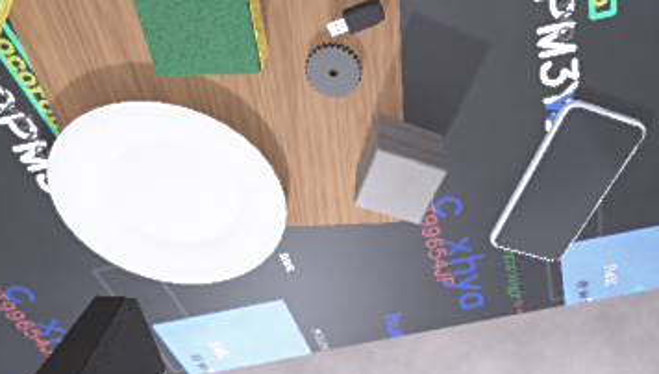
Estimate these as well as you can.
Out of the plug at 358,17 and the plate at 165,191, the one further from the camera is the plate.
Seen from the camera, the cube at 398,169 lies at a depth of 39.6 cm.
Measured from the camera, the gear at 337,62 is 40.3 cm away.
The phone at 567,180 appears at a camera distance of 43.8 cm.
